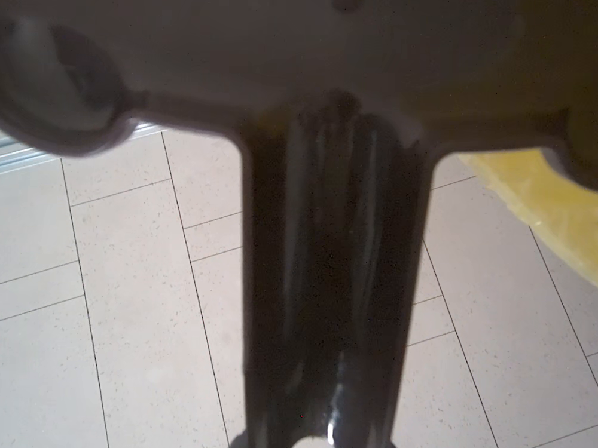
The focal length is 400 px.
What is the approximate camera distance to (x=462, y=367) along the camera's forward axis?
1.374 ft

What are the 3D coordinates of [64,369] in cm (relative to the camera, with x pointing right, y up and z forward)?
(-24.8, -14.4, 42.8)

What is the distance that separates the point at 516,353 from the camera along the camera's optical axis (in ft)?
1.376

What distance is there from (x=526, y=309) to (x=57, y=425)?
1.661 feet

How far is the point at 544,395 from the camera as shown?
40.8 centimetres

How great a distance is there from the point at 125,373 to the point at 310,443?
1.336 feet

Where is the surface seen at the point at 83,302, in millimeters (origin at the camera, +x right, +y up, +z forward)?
(-237, -81, 445)

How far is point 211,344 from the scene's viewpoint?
16.98 inches

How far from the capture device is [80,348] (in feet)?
1.422

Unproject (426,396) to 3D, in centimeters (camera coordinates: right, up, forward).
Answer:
(13.3, -16.9, 41.3)

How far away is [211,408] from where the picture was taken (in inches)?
16.37

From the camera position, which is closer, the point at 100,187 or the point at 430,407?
the point at 430,407

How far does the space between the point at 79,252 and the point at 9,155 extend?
0.477 feet

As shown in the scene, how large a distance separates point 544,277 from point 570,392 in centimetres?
11.1

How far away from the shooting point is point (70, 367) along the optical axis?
1.406 feet

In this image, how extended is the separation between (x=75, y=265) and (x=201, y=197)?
15.5 cm

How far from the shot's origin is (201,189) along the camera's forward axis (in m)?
0.472

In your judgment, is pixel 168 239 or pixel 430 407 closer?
pixel 430 407

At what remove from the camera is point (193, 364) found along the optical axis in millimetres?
427

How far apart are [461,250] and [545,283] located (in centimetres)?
9.6
